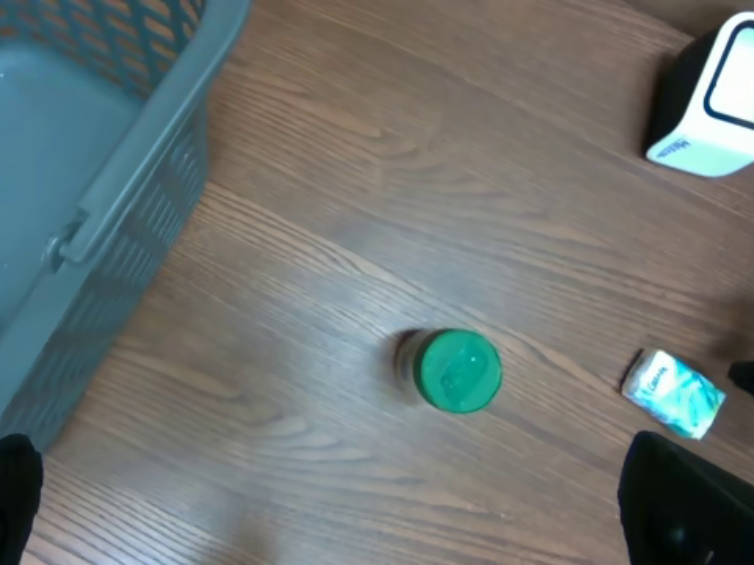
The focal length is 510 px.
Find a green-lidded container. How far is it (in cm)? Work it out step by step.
Location: (446, 358)
Endpoints: (448, 330), (448, 411)
Size in the image = 411 − 330 = 81 px
True size ≈ 6.3 cm
Depth = focal length × true size / size in the image = 510 × 6.3 / 81 = 39.7 cm
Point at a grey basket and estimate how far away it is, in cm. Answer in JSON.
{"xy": [10, 146], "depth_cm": 46.5}
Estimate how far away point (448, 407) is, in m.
0.392
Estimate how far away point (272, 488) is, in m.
0.455
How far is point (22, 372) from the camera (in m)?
0.200
